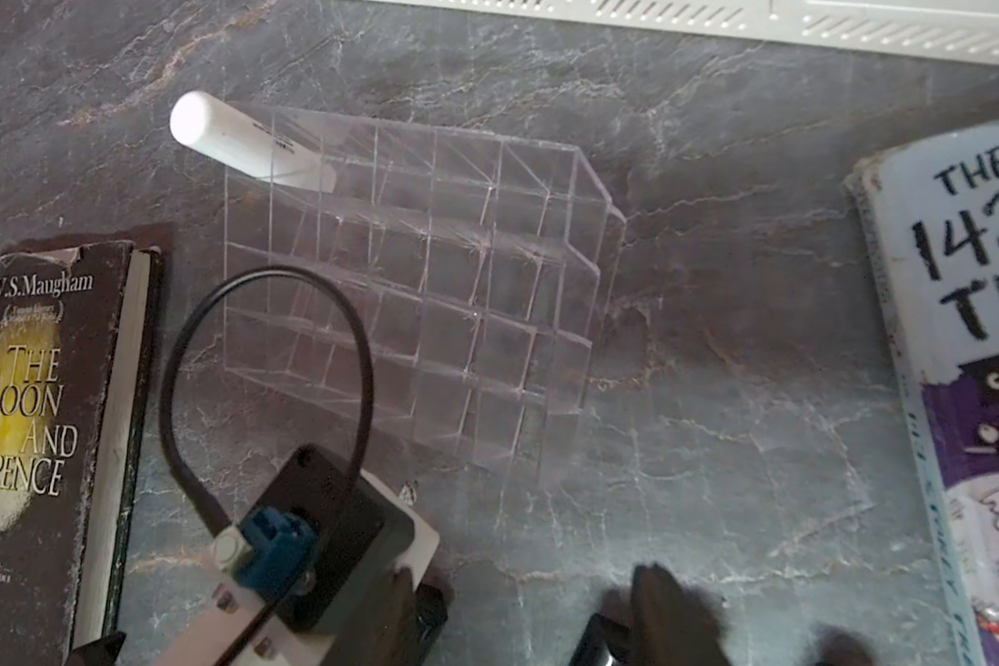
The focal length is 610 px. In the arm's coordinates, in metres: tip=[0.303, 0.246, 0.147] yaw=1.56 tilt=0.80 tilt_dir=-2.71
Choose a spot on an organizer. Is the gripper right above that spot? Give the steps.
Organizer: at (500, 327)
Spot straight below the gripper: (671, 504)
Gap right in the image ≈ -0.065 m
Gap up in the image ≈ 0.061 m
Image right, in the arm's axes = (cos(yaw), sin(yaw)) = (cos(1.56), sin(1.56)) = (0.011, 1.000)
Image up, in the arm's axes = (-sin(yaw), cos(yaw)) = (-1.000, 0.011)
Move = gap right * image right + gap up * image up = -0.065 * (0.011, 1.000) + 0.061 * (-1.000, 0.011) = (-0.062, -0.064) m
Goal = tip + move = (0.303, 0.246) + (-0.062, -0.064) = (0.241, 0.182) m
Distance to move = sqrt((-0.062)^2 + (-0.064)^2) = 0.089 m
Lined up (within 0.02 m)? 0.089 >= 0.02, so no
